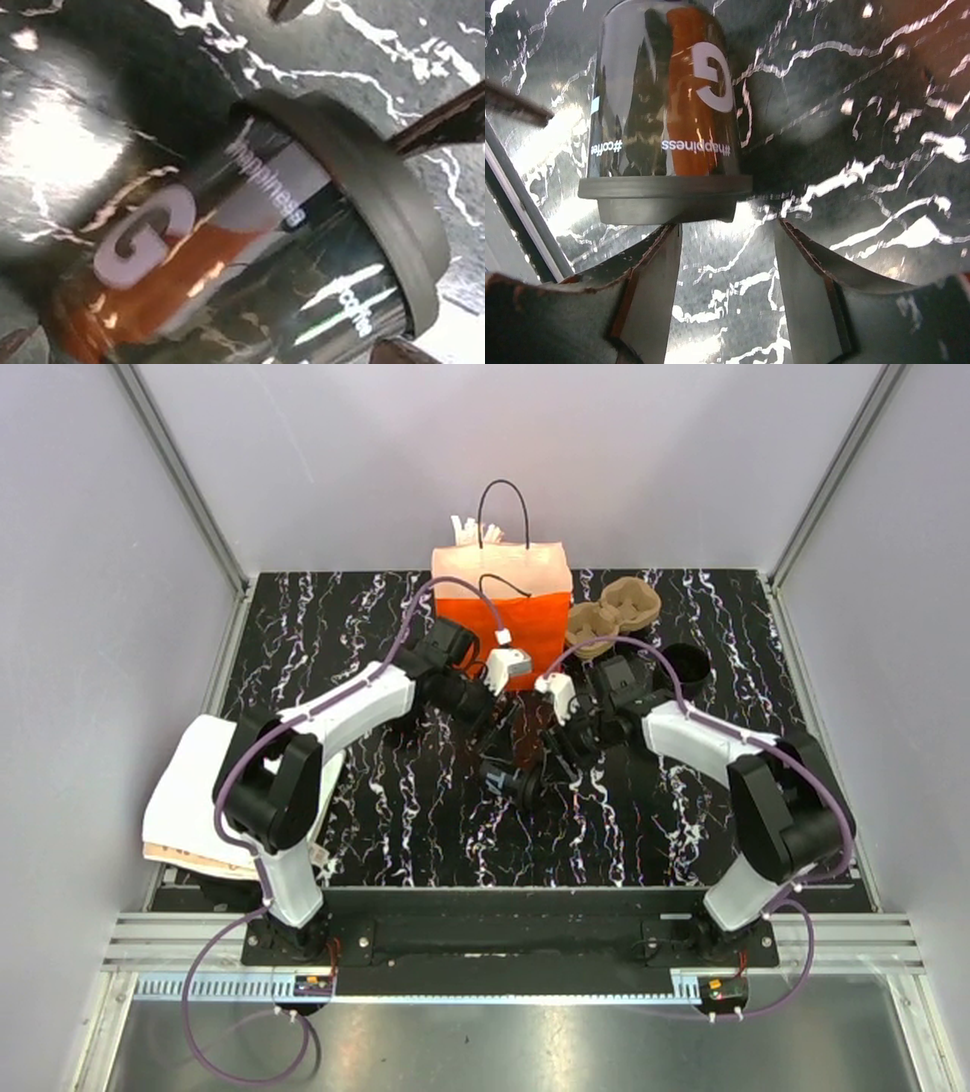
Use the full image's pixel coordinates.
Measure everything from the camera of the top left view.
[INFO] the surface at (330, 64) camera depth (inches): 10.4
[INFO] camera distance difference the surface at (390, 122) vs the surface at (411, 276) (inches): 4.1
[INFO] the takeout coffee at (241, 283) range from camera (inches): 6.7
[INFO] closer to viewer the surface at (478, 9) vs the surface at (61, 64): surface at (61, 64)
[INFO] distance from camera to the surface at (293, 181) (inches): 6.8
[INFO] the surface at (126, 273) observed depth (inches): 6.9
